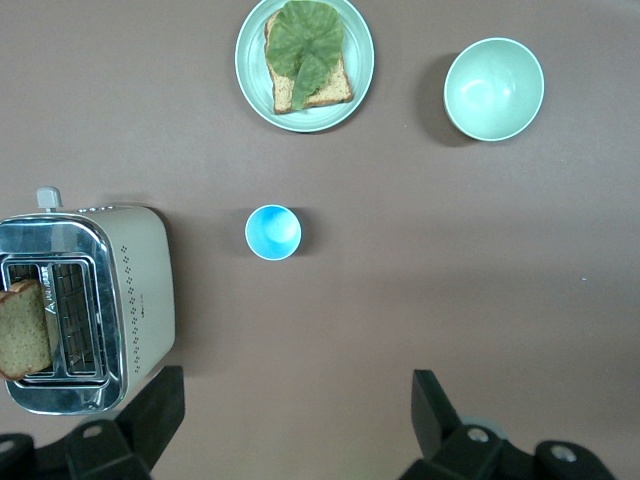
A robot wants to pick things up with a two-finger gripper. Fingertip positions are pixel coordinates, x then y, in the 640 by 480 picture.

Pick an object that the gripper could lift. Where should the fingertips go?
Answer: [[254, 205], [259, 259]]

